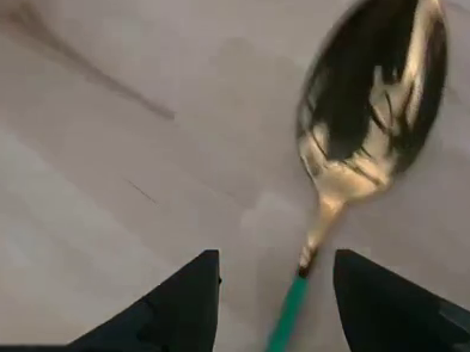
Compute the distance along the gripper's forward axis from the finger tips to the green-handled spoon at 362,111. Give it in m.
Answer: around 0.036 m
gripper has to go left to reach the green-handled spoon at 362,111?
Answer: no
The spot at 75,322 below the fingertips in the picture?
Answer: yes
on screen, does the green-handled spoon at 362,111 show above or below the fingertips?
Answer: above
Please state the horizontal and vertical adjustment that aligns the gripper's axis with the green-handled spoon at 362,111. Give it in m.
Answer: 0.030 m to the right, 0.037 m up
